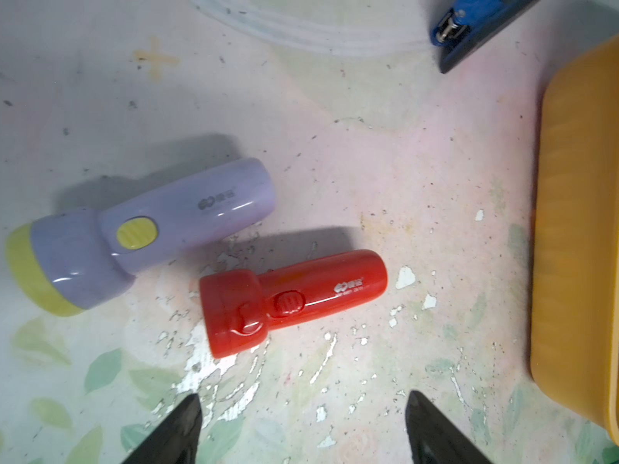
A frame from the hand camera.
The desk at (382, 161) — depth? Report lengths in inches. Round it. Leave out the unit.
8
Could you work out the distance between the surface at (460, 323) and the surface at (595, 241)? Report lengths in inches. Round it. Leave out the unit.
5
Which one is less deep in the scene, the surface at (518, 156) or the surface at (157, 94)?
surface at (157, 94)
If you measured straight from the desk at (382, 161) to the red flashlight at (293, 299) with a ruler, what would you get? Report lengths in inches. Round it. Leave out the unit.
5
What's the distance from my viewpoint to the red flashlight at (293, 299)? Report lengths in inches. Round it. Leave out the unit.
6
